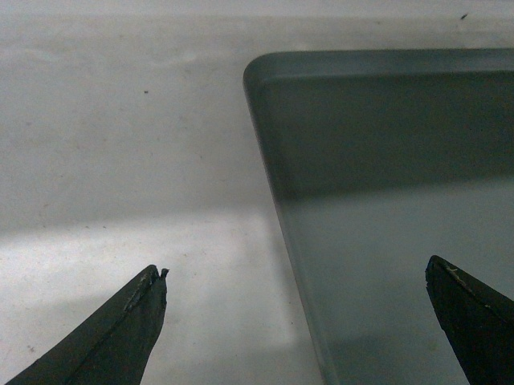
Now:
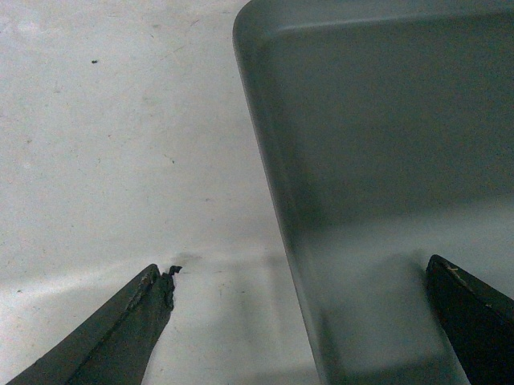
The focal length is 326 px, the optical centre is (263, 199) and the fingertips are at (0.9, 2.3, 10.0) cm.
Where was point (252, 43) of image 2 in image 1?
[255, 85]
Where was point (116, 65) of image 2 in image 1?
[161, 95]
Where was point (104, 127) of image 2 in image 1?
[153, 134]
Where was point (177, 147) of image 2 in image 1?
[203, 148]
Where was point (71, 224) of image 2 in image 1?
[134, 191]
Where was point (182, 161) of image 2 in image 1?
[207, 157]
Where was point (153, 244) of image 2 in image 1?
[188, 204]
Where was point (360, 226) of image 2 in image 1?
[324, 200]
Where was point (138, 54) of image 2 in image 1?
[176, 88]
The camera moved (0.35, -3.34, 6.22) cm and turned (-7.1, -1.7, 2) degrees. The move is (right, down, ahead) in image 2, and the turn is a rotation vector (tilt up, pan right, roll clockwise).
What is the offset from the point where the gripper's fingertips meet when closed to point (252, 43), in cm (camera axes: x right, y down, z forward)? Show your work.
In image 1: (255, 85)
Lens distortion: small
Without the rotation = (255, 85) rotated by (7.1, 1.7, -2) degrees = (260, 38)
Disparity in x = 260 - 252 = 8 px, too small to triangulate
Depth by eye ≈ 15.4 cm
Right of the camera = (x - centre x) · depth / focal length = (252 - 263) · 15.4 / 326 = -0.5 cm
Down from the camera = (y - centre y) · depth / focal length = (43 - 199) · 15.4 / 326 = -7.4 cm
Offset = (right, down, depth) - fingertips = (-0.5, -7.4, 15.4) - (0.9, 2.3, 10.0) = (-1.4, -9.7, 5.4) cm
Would the fingertips close on that exact spot? no
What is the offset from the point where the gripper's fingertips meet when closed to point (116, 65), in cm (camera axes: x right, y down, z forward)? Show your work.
In image 1: (161, 95)
Lens distortion: small
Without the rotation = (161, 95) rotated by (7.1, 1.7, -2) degrees = (162, 53)
Disparity in x = 162 - 116 = 46 px
Pixels from centre = 162 - 263 = -101 px
Depth = (focal length · move right - pixels from centre · move ahead) / disparity = (326 · 0.35 - (-101) · 6.22) / 46 = (114.1 - (-628.22)) / 46 = 742.32 / 46 = 16.1 cm
Right of the camera = (x - centre x) · depth / focal length = (116 - 263) · 16.1 / 326 = -7.3 cm
Down from the camera = (y - centre y) · depth / focal length = (65 - 199) · 16.1 / 326 = -6.6 cm
Offset = (right, down, depth) - fingertips = (-7.3, -6.6, 16.1) - (0.9, 2.3, 10.0) = (-8.2, -8.9, 6.1) cm
Would the fingertips close on that exact spot? no
